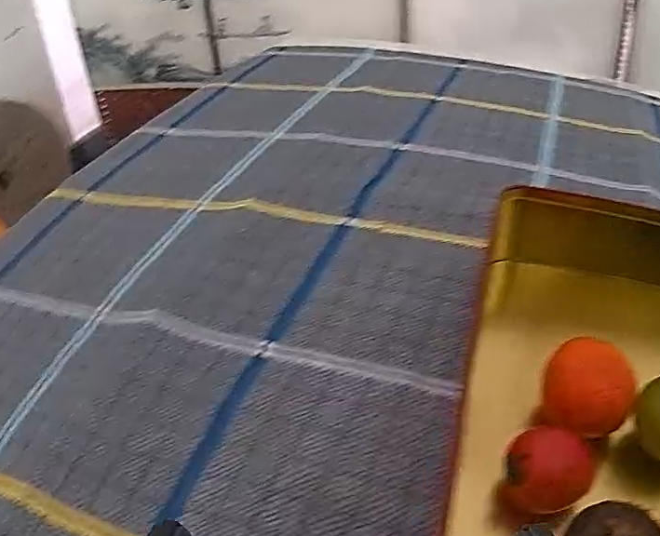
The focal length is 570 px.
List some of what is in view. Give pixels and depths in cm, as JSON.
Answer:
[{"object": "desk", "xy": [198, 328], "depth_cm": 28.0}, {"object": "gold tray", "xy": [625, 234], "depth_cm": 26.8}]

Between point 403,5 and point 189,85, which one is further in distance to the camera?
point 189,85

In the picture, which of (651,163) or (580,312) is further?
(651,163)

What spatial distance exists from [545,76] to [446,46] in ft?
1.967

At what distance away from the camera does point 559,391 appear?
201 millimetres

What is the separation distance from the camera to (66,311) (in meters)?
0.301

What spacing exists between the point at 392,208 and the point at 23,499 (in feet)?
0.857

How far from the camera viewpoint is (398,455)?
0.213 m

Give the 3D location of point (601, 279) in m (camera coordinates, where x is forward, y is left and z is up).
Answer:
(0.287, -0.147, -0.002)

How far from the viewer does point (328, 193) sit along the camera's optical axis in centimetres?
37.3

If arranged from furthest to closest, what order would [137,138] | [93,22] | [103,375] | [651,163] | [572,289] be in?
[93,22] > [137,138] > [651,163] > [572,289] > [103,375]

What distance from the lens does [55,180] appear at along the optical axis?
1549 millimetres

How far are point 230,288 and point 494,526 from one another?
0.599ft

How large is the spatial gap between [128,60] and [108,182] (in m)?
1.275

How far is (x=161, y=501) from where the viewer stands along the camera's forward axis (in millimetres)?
203

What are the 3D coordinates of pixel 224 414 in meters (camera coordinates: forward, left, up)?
(0.235, 0.045, -0.062)

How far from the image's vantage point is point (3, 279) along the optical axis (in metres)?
0.333

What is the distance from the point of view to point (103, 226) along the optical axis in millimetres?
369
